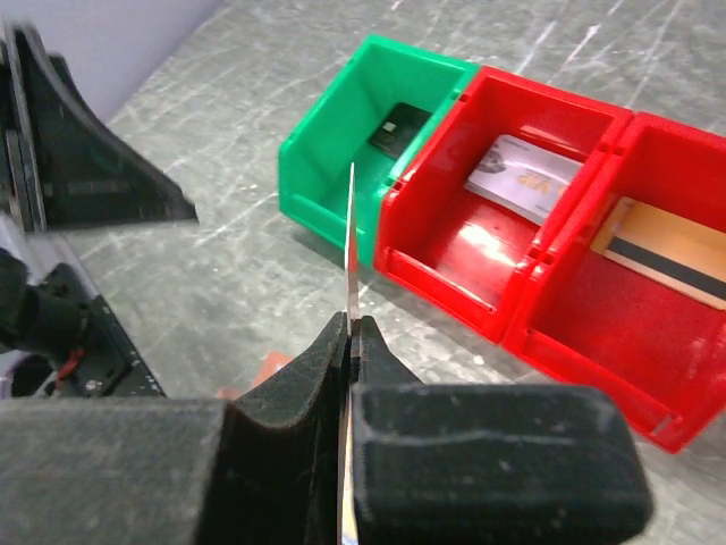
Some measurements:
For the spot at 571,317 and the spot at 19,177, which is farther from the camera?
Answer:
the spot at 571,317
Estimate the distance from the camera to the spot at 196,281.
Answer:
475 millimetres
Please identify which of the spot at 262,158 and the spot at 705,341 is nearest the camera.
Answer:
the spot at 705,341
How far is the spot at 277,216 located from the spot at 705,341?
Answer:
383 millimetres
